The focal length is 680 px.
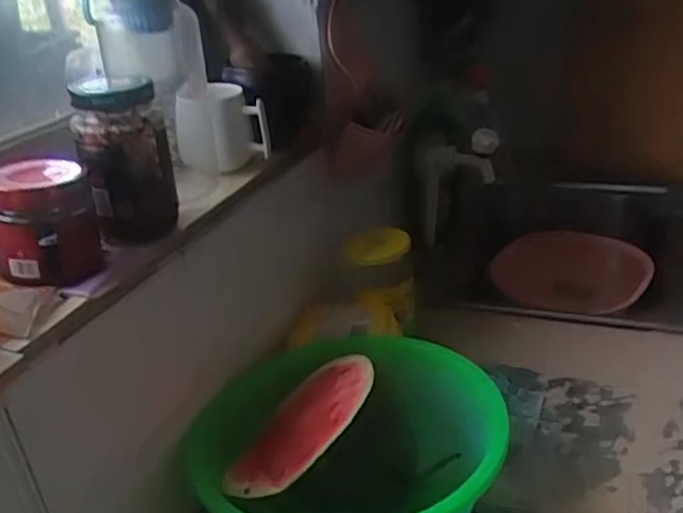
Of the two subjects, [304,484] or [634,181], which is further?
[634,181]

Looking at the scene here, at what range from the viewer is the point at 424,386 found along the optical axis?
2.301ft

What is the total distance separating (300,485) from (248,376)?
7.81 inches

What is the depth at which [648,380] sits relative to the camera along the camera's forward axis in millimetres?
899

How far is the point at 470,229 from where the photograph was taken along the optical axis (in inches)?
51.60

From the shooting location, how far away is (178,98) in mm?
725

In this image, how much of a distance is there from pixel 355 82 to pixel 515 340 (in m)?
0.414

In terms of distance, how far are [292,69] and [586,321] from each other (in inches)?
20.37

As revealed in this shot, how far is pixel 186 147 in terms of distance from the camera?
73.6cm

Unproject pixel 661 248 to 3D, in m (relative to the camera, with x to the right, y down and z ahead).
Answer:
(0.556, -0.014, 1.150)

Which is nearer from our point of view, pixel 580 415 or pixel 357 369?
pixel 357 369

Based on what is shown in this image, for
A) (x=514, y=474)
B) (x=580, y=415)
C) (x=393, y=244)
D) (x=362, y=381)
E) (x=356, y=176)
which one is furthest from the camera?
(x=356, y=176)

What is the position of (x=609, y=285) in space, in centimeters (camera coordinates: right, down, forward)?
(47.2, 5.2, 117.1)

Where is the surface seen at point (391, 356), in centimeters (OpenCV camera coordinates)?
(5.3, 10.7, 72.3)

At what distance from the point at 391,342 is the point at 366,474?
0.187 metres

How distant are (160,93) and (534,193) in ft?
2.818

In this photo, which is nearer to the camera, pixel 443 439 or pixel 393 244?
pixel 443 439

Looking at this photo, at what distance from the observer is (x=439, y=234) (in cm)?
129.9

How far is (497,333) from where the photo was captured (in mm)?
938

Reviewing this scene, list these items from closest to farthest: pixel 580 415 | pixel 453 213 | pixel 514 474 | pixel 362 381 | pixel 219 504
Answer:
pixel 219 504, pixel 362 381, pixel 514 474, pixel 580 415, pixel 453 213

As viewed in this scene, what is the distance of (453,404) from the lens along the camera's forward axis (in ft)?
2.237

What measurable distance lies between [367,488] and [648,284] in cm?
74.1

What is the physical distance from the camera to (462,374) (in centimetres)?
68.5
